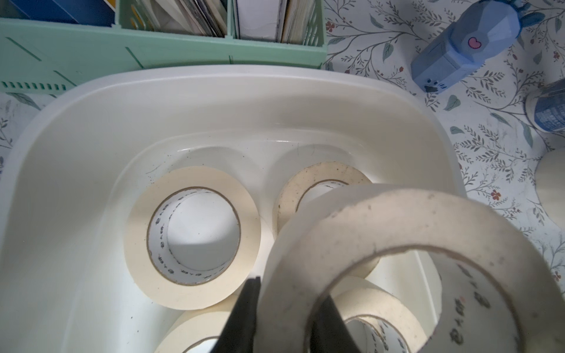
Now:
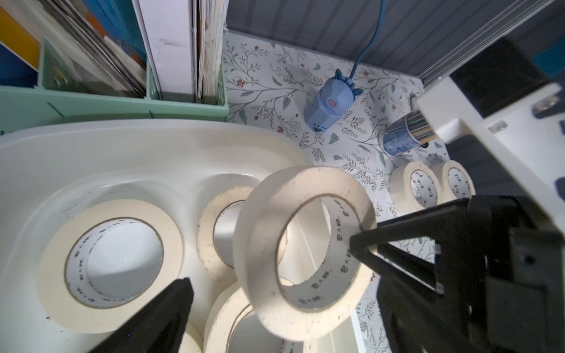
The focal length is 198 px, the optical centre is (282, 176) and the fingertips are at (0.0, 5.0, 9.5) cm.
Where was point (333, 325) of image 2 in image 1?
out of view
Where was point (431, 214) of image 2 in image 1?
out of view
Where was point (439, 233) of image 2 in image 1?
out of view
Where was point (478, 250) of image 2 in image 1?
out of view
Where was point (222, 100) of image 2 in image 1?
[315, 41]
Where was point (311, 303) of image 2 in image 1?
out of view
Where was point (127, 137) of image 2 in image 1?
[205, 90]
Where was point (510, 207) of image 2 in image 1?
out of view
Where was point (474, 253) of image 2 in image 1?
out of view
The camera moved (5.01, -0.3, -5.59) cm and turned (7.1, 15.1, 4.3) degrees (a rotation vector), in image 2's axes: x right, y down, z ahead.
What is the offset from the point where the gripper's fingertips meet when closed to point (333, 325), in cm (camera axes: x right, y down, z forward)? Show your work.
In image 1: out of view, so can't triangulate
Estimated depth ≈ 14.6 cm
Right of the camera ≈ 3.8 cm
Down from the camera ≈ 10.3 cm
From the fingertips = (right, down, depth) − fingertips = (3.8, 10.3, 14.6) − (0.0, 5.0, 9.5) = (3.8, 5.3, 5.1) cm
Is that point where the fingertips would close? no
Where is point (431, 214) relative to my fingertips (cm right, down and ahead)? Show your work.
In image 1: out of view, so can't triangulate
Estimated depth ≈ 11.6 cm
Right of the camera = (x − centre x) × depth / focal length = (431 − 282) × 11.6 / 198 = 8.7 cm
Down from the camera = (y − centre y) × depth / focal length = (214 − 176) × 11.6 / 198 = 2.2 cm
From the fingertips = (right, down, depth) − fingertips = (8.7, 2.2, 11.6) − (0.0, 5.0, 9.5) = (8.7, -2.8, 2.1) cm
Is that point where the fingertips would close? no
